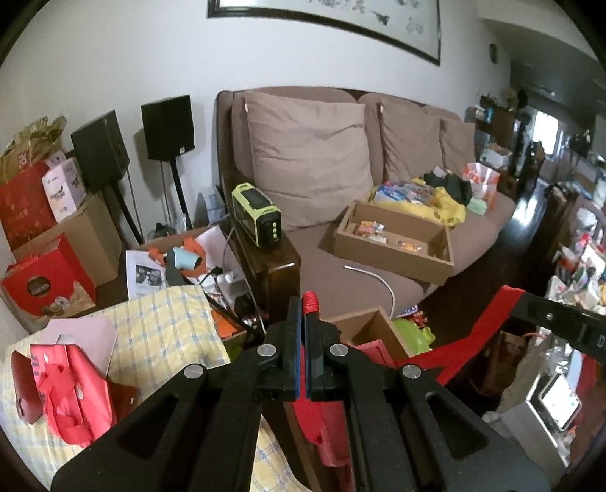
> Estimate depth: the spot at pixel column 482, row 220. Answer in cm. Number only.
95.9
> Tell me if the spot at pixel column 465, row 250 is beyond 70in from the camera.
No.
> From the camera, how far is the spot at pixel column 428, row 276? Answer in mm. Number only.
621
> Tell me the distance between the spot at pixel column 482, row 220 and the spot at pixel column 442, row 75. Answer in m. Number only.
1.323
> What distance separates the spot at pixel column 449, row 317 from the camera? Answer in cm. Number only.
97.9
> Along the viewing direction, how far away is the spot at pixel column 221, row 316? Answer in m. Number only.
0.577
